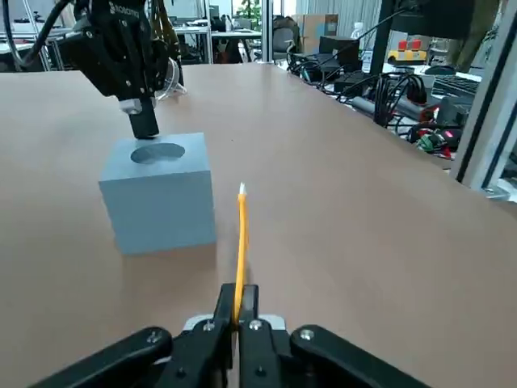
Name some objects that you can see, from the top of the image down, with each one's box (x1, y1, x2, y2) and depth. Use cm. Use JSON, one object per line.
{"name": "black monitor", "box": [370, 0, 476, 74], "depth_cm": 84.1}
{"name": "black keyboard", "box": [433, 75, 479, 98], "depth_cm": 92.1}
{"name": "gray box", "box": [99, 133, 216, 254], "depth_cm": 25.8}

